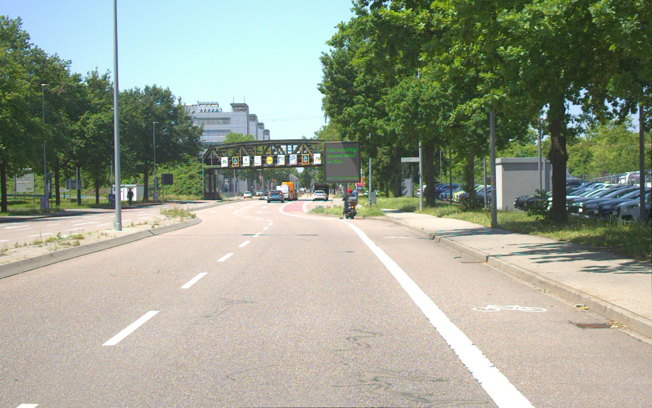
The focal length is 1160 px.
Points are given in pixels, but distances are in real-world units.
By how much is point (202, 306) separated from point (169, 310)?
0.65 m

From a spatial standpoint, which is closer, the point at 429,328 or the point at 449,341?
the point at 449,341

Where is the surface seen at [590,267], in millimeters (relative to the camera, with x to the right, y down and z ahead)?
(4513, 1142, 19703)

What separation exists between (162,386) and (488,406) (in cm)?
252

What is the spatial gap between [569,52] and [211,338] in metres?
12.3

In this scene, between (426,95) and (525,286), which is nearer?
(525,286)

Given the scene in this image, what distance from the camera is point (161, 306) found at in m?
14.6

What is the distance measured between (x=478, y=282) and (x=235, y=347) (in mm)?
8305

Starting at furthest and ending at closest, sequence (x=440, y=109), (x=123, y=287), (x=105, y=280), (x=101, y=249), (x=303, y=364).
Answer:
(x=440, y=109)
(x=101, y=249)
(x=105, y=280)
(x=123, y=287)
(x=303, y=364)

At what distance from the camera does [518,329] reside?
41.5 ft

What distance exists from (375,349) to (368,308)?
3546mm

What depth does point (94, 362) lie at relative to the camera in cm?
1010

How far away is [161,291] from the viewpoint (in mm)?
16652

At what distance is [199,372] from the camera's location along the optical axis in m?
9.59

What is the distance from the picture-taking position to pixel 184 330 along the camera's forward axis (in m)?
12.2

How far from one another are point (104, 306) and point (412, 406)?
23.6ft

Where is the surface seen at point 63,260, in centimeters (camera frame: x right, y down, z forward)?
(-495, 114, 2210)

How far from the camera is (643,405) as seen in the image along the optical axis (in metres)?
8.33

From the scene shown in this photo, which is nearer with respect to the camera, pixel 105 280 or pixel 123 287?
pixel 123 287

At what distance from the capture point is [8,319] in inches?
514

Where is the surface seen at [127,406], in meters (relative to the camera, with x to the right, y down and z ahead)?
(-1.37, 1.43, 8.13)

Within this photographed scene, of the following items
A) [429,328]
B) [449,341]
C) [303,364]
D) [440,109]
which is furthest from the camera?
[440,109]

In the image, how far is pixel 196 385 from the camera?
29.3 ft
